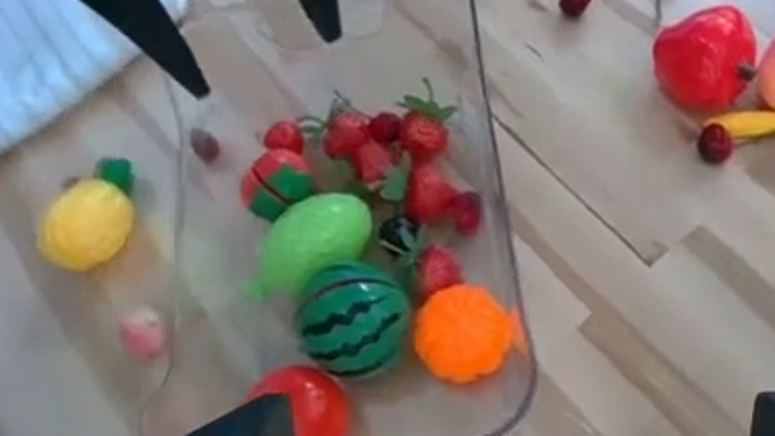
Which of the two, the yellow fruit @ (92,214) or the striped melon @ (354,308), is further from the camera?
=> That would be the yellow fruit.
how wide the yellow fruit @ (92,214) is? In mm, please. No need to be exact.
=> Around 58 millimeters across.
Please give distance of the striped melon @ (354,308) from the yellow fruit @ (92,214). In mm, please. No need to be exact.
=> Estimated: 192 millimeters.
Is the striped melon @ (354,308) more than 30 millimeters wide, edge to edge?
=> yes
